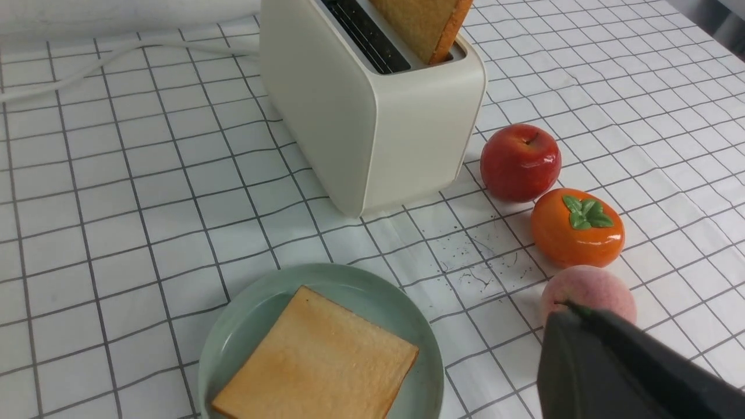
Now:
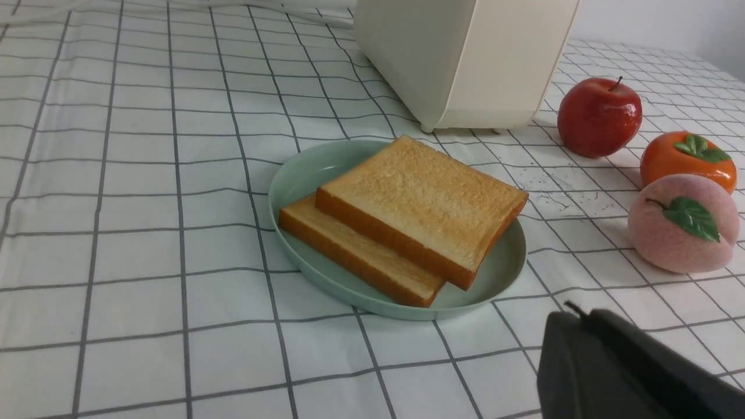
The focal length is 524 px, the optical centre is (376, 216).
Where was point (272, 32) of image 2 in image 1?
[175, 89]
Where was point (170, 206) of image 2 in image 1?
[109, 408]
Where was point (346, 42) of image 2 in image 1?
[257, 81]
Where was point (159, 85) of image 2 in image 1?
[68, 225]
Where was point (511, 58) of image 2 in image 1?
[423, 153]
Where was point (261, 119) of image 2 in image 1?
[181, 247]
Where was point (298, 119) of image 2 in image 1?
[217, 233]
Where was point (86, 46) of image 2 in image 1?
out of view
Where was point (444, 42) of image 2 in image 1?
[353, 152]
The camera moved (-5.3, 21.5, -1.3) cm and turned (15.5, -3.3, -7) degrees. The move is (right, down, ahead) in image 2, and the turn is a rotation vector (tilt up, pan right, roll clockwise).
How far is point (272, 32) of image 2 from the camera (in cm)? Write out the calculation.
In image 1: (175, 89)
Lens distortion: small
With the camera's turn undone = (175, 89) rotated by (-15.5, 3.3, 7) degrees = (222, 213)
Shift in y = 213 − 32 = 181 px
Pixels from centre = 213 − 216 = -3 px
Depth = (focal length × move down − pixels from centre × move ahead) ÷ shift = (524 × 21.5 − (-3) × (-1.3)) ÷ 181 = (11266 − 3.9) ÷ 181 = 11262.1 ÷ 181 = 62.2 cm
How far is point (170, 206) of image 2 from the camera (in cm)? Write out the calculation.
In image 1: (109, 408)
Lens distortion: small
With the camera's turn undone = (109, 408) rotated by (-15.5, 3.3, 7) degrees = (79, 543)
Shift in y = 543 − 206 = 337 px
Pixels from centre = 543 − 216 = 327 px
Depth = (focal length × move down − pixels from centre × move ahead) ÷ shift = (524 × 21.5 − 327 × (-1.3)) ÷ 337 = (11266 − (-425.1)) ÷ 337 = 11691.1 ÷ 337 = 34.7 cm
